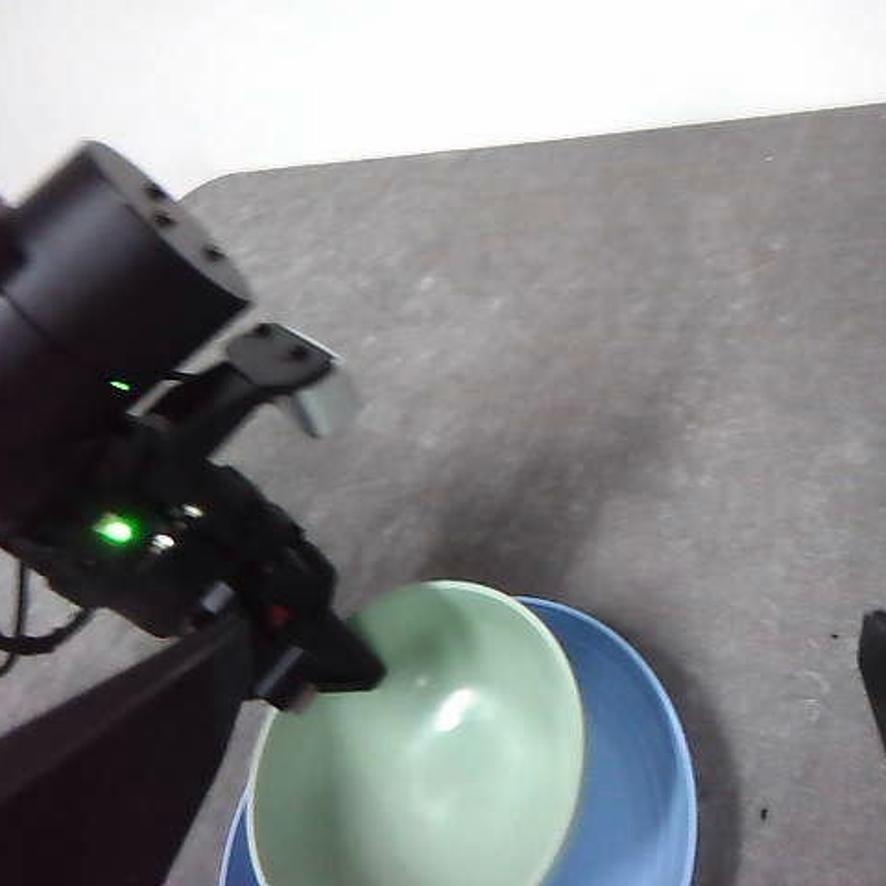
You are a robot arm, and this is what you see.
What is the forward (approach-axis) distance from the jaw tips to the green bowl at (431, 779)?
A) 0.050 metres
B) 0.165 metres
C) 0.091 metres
B
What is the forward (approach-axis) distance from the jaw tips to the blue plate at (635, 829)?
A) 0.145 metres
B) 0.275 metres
A
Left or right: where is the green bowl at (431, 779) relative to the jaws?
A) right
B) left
B
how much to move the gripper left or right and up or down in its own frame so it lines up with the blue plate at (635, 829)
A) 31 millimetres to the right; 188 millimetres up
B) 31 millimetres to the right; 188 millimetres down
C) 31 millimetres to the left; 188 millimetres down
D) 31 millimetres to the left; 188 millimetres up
B
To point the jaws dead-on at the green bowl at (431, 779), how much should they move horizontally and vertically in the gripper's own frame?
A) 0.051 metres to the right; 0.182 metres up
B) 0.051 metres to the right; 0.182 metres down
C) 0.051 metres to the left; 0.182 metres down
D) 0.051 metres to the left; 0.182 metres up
C
